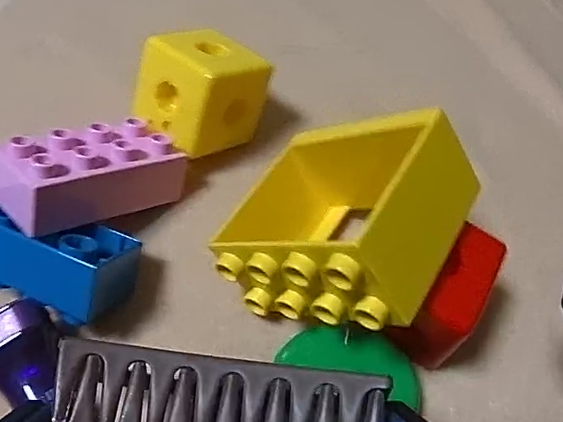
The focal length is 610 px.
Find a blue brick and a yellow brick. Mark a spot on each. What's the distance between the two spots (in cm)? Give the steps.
Blue brick: pixel (82, 272), depth ≈ 17.2 cm
Yellow brick: pixel (201, 88), depth ≈ 20.3 cm
Gap in the image plane ≈ 7.1 cm
Depth gap = 20.3 − 17.2 = 3.1 cm
Total distance = √(gap in the image plane² + depth gap²) = √(7.1² + 3.1²) = 7.7 cm
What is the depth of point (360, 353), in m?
0.18
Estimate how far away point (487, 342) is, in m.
0.19
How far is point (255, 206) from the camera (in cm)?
19.3
